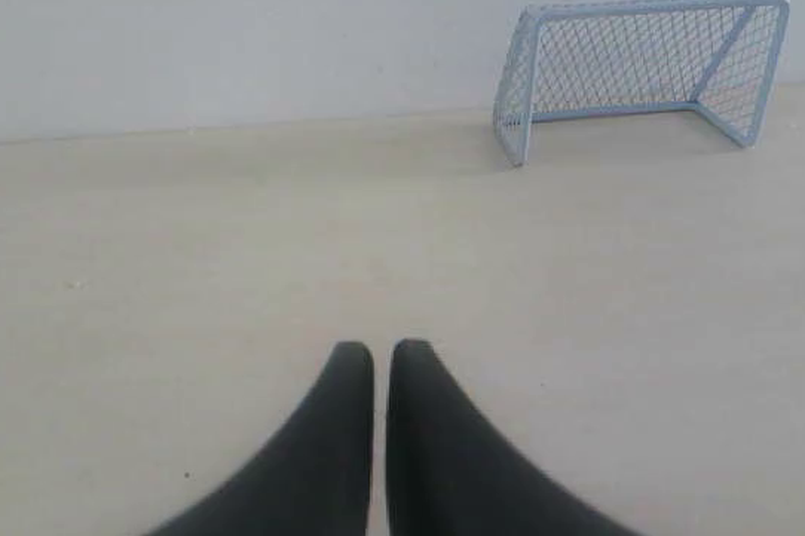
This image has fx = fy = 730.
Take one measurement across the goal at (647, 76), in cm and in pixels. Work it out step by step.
Actual size ≈ 22.6 cm
Endpoints: (498, 88), (775, 67)
Size in pixels = √((775 - 498)² + (88 - 67)²) = 278 px
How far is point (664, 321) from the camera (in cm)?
42.6
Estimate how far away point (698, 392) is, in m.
0.38
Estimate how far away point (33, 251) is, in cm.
52.6
